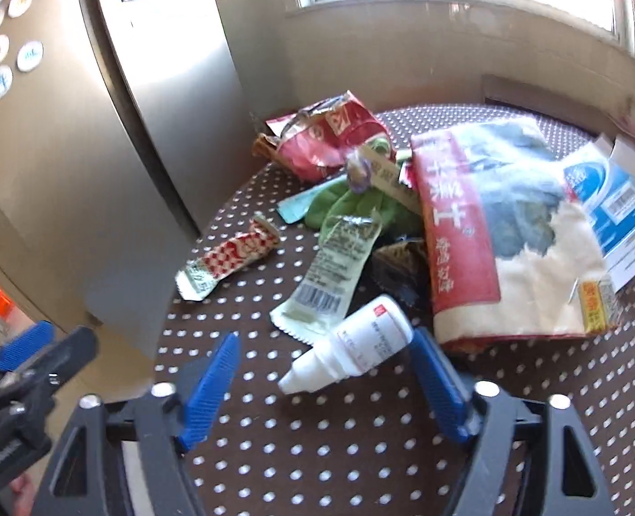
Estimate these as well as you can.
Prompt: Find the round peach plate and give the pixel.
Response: no round peach plate in view

Prompt: Find a white bottle and give the pixel.
Response: (357, 347)

Prompt: How far away does the surface at (115, 246) sit from the point where this was shot (metres)?
Response: 0.641

Prompt: Estimate the distance between the camera and the surface at (150, 253). Answer in metres.
Response: 0.759

Prompt: Find the dotted table and give the pixel.
Response: (321, 478)

